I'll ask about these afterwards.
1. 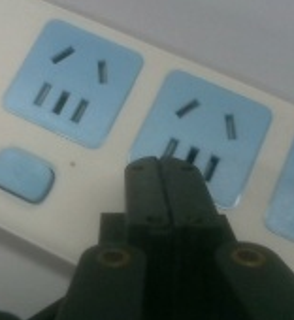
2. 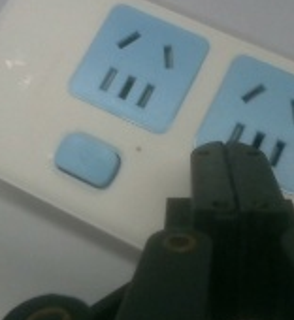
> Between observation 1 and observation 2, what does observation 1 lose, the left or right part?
left
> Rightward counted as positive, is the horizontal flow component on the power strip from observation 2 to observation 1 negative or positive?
negative
